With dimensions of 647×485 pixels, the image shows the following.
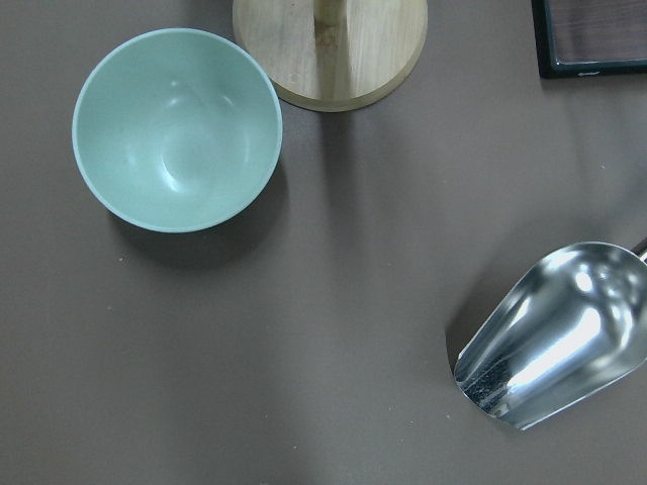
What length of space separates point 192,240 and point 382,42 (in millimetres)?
209

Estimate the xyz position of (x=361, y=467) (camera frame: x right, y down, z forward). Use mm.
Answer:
(27, 166, 342)

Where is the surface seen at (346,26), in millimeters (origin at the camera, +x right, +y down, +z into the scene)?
(16, -164, 357)

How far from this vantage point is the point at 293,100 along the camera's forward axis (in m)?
0.358

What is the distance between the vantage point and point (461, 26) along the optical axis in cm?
36.9

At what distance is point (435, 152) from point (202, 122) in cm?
17.8

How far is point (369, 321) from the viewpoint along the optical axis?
0.350 m

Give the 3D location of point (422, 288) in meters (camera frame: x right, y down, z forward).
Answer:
(0.073, 0.036, 0.352)

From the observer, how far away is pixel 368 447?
1.124 ft

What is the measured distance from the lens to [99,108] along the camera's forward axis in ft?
1.021

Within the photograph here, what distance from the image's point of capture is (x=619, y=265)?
321 millimetres

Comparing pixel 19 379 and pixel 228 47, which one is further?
pixel 19 379

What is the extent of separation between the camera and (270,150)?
310 millimetres

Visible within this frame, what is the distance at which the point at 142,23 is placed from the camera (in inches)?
14.33

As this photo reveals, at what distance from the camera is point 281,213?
1.163 ft

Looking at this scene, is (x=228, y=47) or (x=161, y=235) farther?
(x=161, y=235)

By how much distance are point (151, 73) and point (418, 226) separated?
8.72 inches

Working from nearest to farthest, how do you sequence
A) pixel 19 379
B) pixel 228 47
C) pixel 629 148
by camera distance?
pixel 228 47 → pixel 19 379 → pixel 629 148

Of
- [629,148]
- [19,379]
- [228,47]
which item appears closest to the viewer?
[228,47]

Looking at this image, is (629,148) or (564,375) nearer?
(564,375)

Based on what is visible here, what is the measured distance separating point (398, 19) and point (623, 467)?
37.7cm

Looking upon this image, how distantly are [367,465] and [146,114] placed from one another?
0.302 meters

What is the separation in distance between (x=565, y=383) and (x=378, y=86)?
0.833 ft
